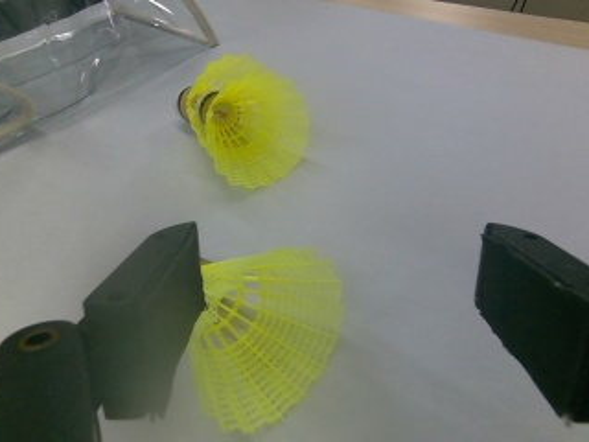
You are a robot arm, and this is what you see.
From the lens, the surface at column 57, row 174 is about 11.0 inches away.
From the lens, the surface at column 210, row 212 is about 9.1 inches away.
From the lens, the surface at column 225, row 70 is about 9.6 inches away.
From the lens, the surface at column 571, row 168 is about 8.5 inches away.
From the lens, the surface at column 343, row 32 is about 14.9 inches away.
